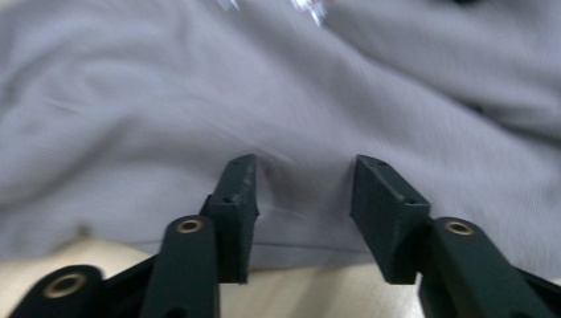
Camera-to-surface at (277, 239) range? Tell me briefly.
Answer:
I'd estimate 101 mm.
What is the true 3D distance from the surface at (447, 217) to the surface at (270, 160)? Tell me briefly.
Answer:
Just about 64 mm.
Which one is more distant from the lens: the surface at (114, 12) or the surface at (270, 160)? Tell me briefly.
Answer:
the surface at (114, 12)
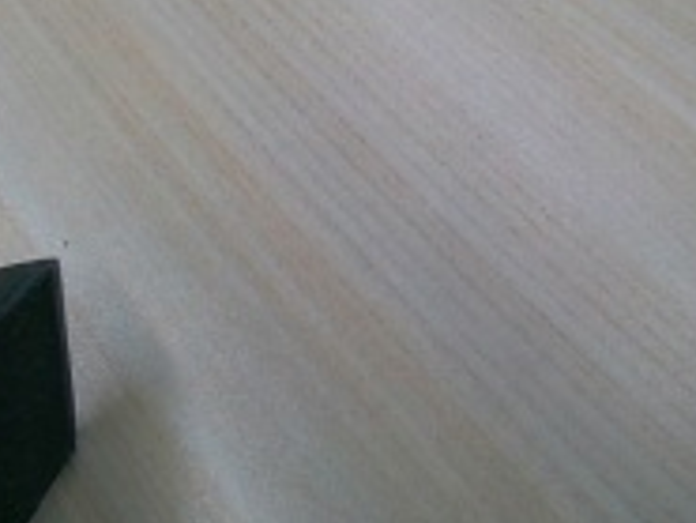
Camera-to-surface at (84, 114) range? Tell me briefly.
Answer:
I'd estimate 119 mm.
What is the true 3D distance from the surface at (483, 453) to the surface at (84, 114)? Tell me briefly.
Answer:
Just about 73 mm.
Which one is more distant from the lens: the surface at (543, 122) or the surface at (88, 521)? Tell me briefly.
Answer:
the surface at (543, 122)
